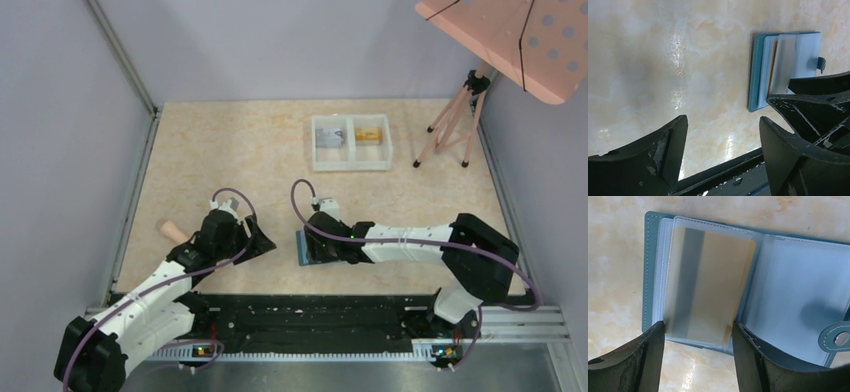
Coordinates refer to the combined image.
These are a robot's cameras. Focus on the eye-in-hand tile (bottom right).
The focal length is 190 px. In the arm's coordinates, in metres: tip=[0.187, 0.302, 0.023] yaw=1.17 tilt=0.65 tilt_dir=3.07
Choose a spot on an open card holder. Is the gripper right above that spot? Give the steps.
Open card holder: at (805, 294)
Going straight down, the gripper lands at: (699, 324)
Error right in the image ~ 0.075 m
Error up in the image ~ 0.030 m
Image right, in the arm's axes = (cos(yaw), sin(yaw)) = (cos(1.17), sin(1.17)) = (0.390, 0.921)
Image up, in the arm's axes = (-sin(yaw), cos(yaw)) = (-0.921, 0.390)
Move = error right * image right + error up * image up = 0.075 * (0.390, 0.921) + 0.030 * (-0.921, 0.390) = (0.002, 0.081) m
Goal = tip + move = (0.187, 0.302) + (0.002, 0.081) = (0.189, 0.383) m
Length of the move = sqrt(0.002**2 + 0.081**2) = 0.081 m
Lined up (within 0.02 m)? 0.081 >= 0.02, so no
